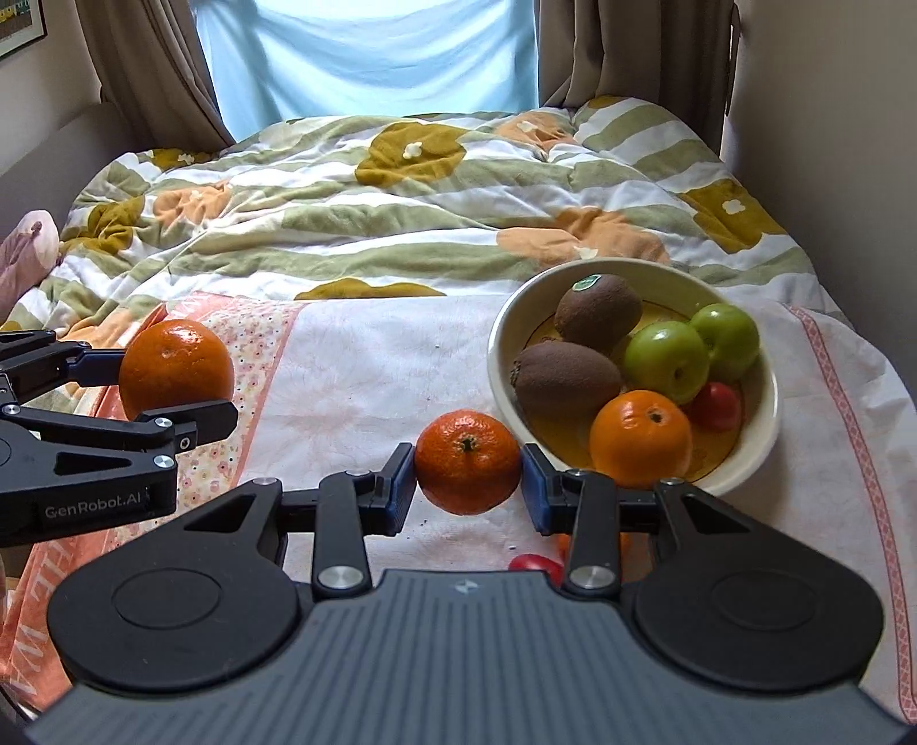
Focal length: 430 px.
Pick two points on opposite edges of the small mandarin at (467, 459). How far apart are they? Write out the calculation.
True span: about 3.5 cm
Endpoints: (457, 410), (478, 514)
Apparent span = sqrt((478 - 457)^2 + (514 - 410)^2) = 106 px
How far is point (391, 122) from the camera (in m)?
0.959
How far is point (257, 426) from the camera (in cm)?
27.8
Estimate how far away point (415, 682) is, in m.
0.038
